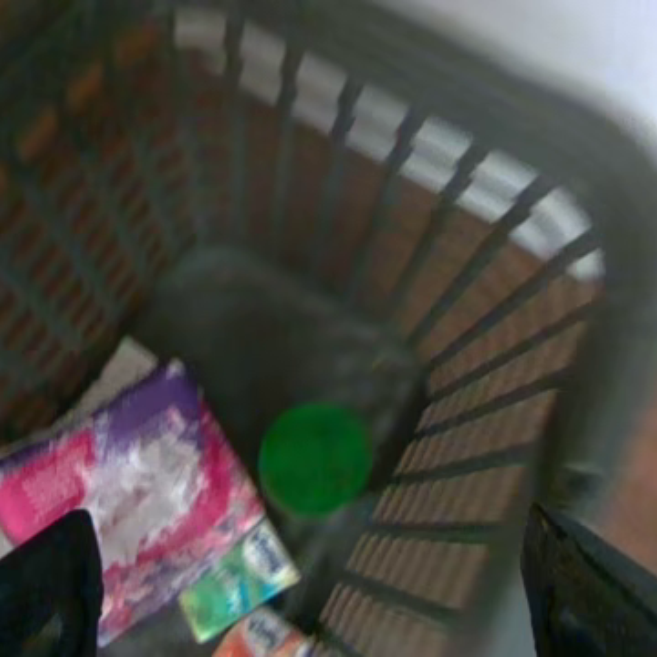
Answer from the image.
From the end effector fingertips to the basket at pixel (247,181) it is 0.34 meters.
